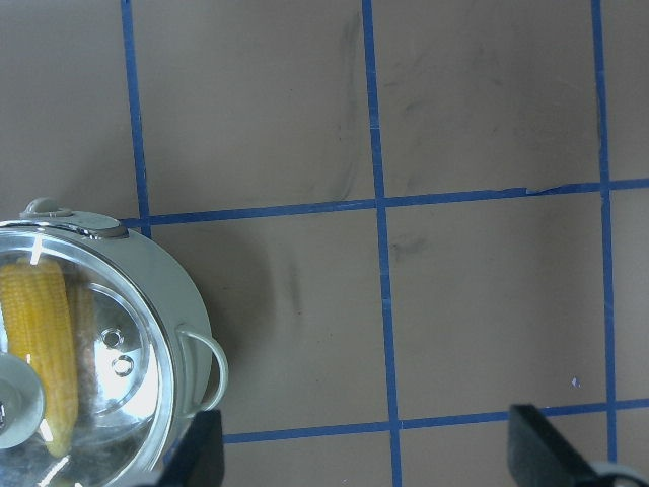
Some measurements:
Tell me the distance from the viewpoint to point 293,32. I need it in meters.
Approximately 0.473 meters.

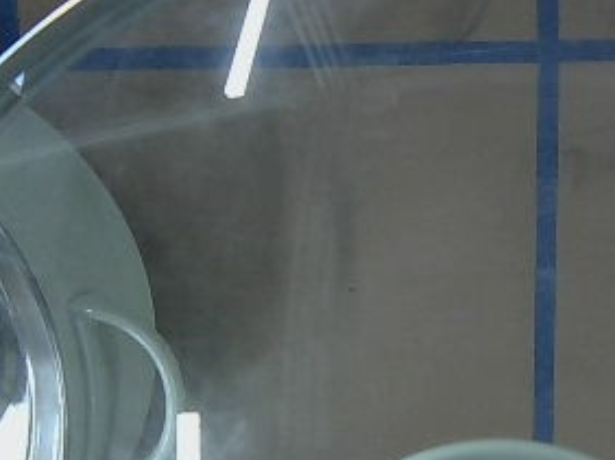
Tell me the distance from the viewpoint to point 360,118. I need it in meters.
Approximately 0.463 meters.

